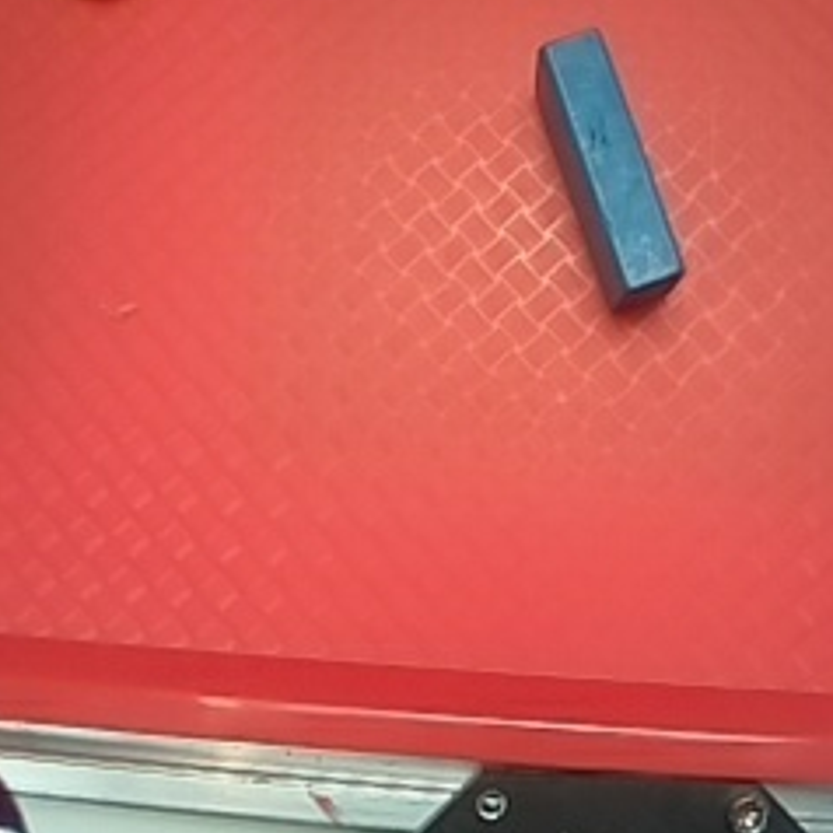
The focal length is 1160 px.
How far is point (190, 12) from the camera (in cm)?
31.4
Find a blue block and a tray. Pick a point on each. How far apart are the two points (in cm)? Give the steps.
Blue block: pixel (607, 166), depth ≈ 28.2 cm
Tray: pixel (537, 642), depth ≈ 29.7 cm
Difference in the image plane ≈ 12.0 cm
Depth difference = 29.7 − 28.2 = 1.5 cm
Total distance = √(difference in the image plane² + depth difference²) = √(12.0² + 1.5²) = 12.1 cm
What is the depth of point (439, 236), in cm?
30.7
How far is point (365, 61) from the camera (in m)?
0.31
